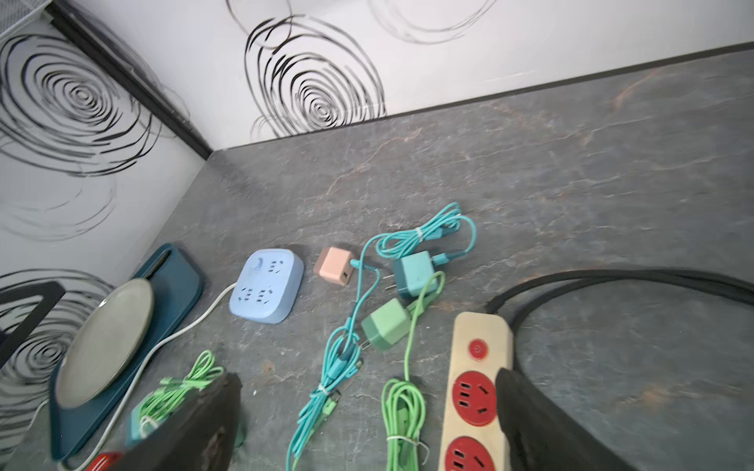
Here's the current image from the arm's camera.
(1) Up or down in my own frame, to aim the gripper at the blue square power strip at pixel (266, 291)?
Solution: down
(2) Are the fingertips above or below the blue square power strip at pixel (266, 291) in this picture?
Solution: below
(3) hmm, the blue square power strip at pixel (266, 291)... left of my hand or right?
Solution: left
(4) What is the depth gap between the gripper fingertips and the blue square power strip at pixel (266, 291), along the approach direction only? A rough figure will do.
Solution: 23 cm
